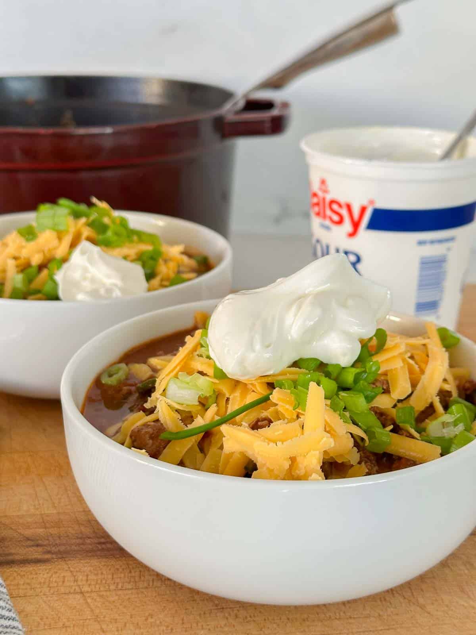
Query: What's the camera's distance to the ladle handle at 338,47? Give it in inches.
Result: about 27.9 inches
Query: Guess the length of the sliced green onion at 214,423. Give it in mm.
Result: about 44 millimetres
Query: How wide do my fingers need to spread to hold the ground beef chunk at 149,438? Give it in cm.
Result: about 1.3 centimetres
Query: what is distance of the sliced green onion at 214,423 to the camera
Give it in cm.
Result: about 42.4 centimetres
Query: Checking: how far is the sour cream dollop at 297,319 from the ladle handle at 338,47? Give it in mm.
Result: about 328 millimetres
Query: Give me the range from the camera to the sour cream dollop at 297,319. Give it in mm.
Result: about 430 millimetres
